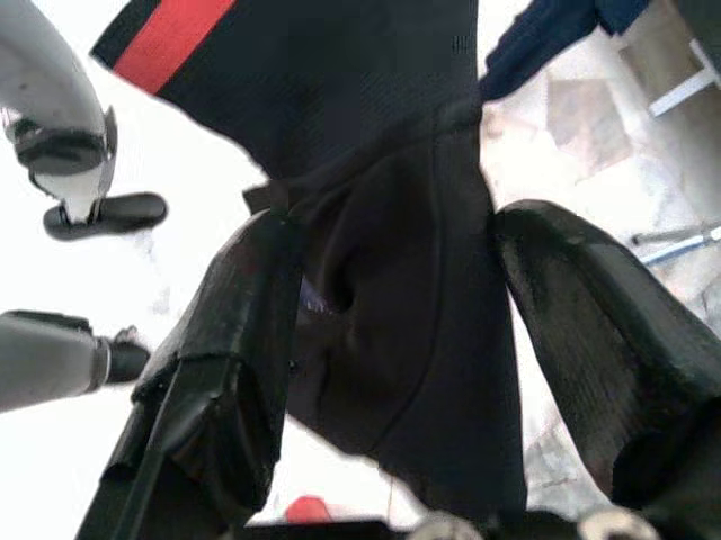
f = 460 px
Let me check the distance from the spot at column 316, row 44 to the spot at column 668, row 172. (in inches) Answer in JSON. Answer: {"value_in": 49.6}
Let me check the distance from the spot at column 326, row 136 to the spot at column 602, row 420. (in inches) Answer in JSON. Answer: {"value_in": 3.1}
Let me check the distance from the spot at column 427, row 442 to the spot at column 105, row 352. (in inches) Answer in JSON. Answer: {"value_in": 17.9}
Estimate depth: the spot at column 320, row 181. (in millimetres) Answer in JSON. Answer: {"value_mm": 110}
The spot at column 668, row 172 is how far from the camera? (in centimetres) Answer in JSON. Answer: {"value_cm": 109.5}
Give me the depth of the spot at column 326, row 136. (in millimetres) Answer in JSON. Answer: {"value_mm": 106}
